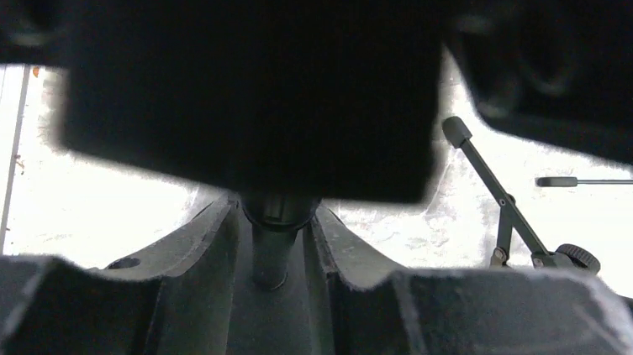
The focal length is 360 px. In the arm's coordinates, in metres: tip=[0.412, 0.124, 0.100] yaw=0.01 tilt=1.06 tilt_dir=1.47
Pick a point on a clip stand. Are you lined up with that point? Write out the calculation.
Clip stand: at (569, 258)
Where the gripper would land if lowered straight down: (251, 204)
Gap right in the image ≈ 0.182 m
Gap up in the image ≈ -0.030 m
Image right, in the arm's axes = (cos(yaw), sin(yaw)) = (cos(0.01), sin(0.01)) = (1.000, 0.010)
Image up, in the arm's axes = (-sin(yaw), cos(yaw)) = (-0.010, 1.000)
Move = gap right × image right + gap up × image up = 0.182 × (1.000, 0.010) + (-0.030) × (-0.010, 1.000) = (0.182, -0.028) m
Target = tip + move = (0.412, 0.124) + (0.182, -0.028) = (0.594, 0.096) m
Distance to move = √(0.182² + (-0.028)²) = 0.184 m
Lined up (within 0.02 m)? 0.184 ≥ 0.02, so no
